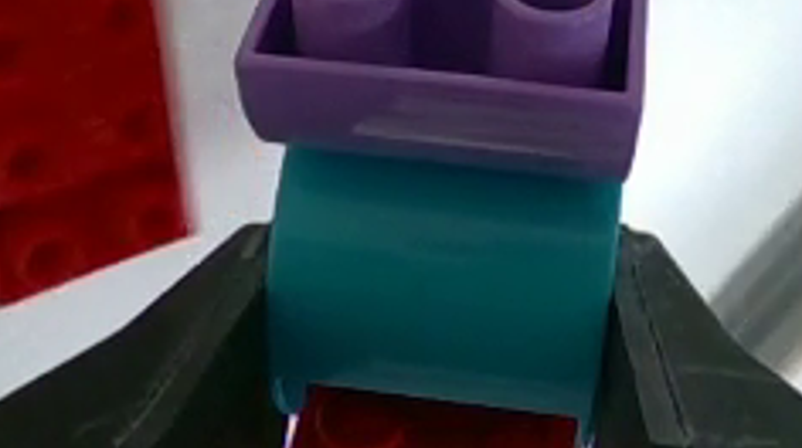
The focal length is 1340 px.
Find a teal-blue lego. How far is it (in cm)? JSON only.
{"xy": [423, 280], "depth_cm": 12.1}
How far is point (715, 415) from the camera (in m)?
0.092
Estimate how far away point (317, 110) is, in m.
0.107
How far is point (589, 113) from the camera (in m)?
0.103
